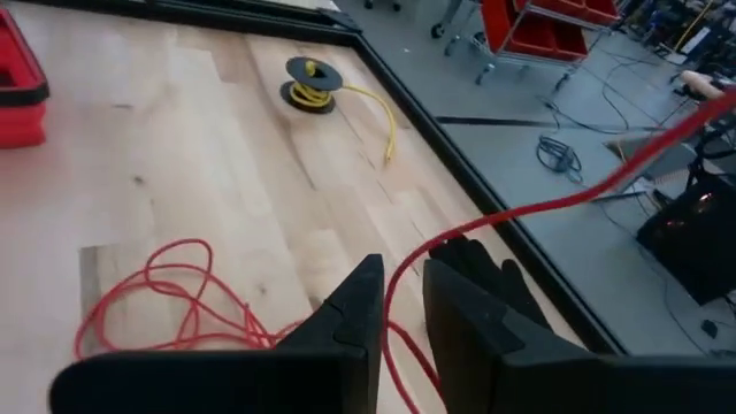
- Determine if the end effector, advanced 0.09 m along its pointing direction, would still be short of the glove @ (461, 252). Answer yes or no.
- Yes.
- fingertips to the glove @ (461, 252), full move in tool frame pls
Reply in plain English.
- The fingertips will meet the glove @ (461, 252) after a gripper-frame move of 0.071 m to the right, 0.098 m down and 0.204 m forward.
